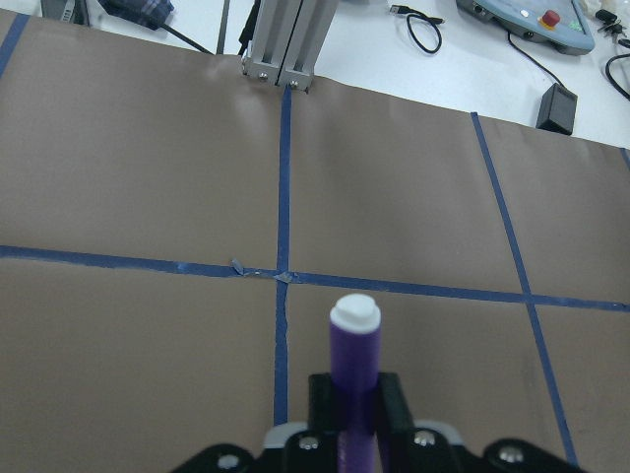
The point at (207, 106) is more remote from the camera than the point at (303, 402) by 0.083 m.
Between the purple pen @ (352, 374) and the point at (159, 318), the distance is 0.214 m.
Out of the point at (159, 318) and the purple pen @ (352, 374), the one further from the camera is the point at (159, 318).
The point at (433, 246) and the point at (207, 106) are 0.238 m apart.
Out of the point at (561, 20) and the point at (88, 410), the one further from the camera is the point at (561, 20).
The scene depth at the point at (188, 379) is 0.306 m.
In this image, the depth of the point at (433, 246) is roughly 0.418 m.
